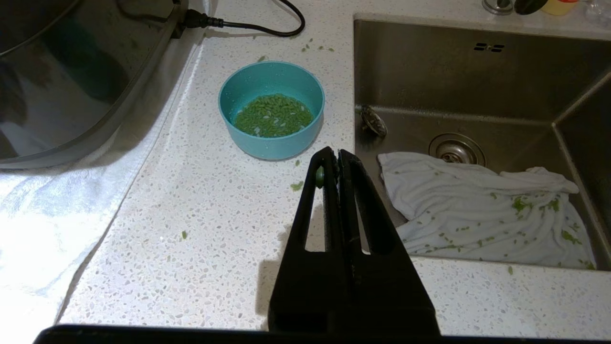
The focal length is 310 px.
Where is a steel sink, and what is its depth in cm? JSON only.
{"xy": [477, 71], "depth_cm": 52.9}
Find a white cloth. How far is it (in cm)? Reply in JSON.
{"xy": [486, 205], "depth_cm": 50.0}
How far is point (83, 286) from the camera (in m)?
0.254
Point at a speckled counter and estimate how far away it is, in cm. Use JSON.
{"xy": [191, 205], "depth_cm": 29.5}
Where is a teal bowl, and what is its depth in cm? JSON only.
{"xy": [271, 81], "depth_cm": 34.5}
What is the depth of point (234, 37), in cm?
41.7
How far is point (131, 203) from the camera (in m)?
0.294
